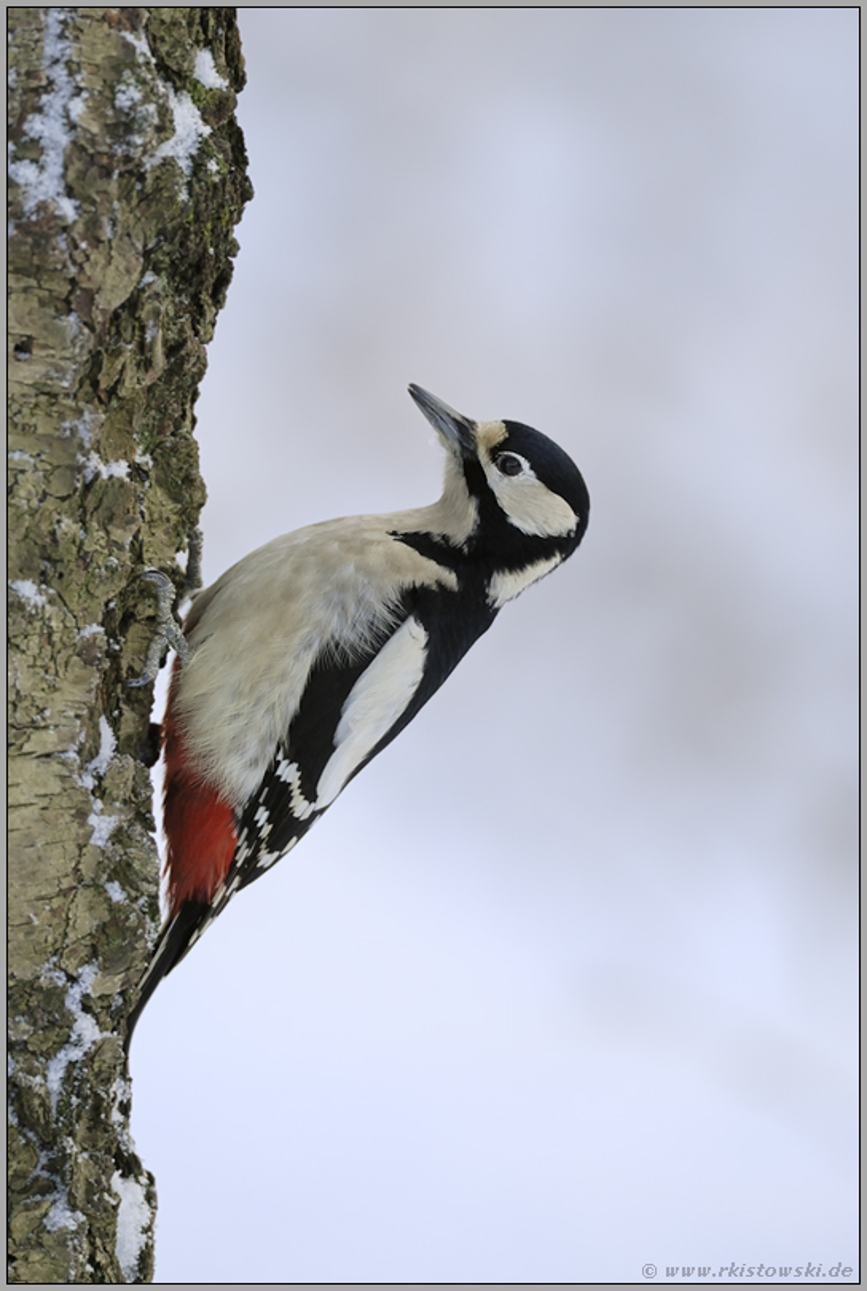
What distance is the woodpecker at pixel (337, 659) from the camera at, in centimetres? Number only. 41.6
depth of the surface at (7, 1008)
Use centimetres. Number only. 34.4
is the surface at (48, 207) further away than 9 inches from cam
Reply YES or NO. YES
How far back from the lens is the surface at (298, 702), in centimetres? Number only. 41.4
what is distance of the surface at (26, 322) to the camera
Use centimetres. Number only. 32.7
